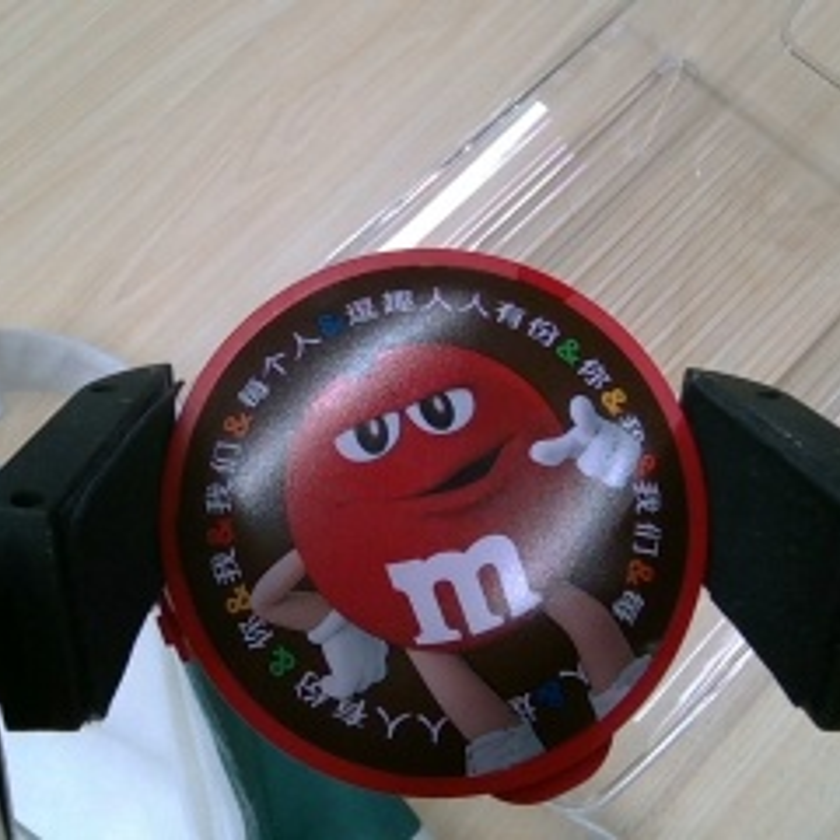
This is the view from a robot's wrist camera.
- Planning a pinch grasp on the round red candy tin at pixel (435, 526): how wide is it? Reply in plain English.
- The estimated width of the round red candy tin at pixel (435, 526) is 5.9 cm.
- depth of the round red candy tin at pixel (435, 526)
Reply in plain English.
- The estimated depth of the round red candy tin at pixel (435, 526) from the camera is 8.0 cm.
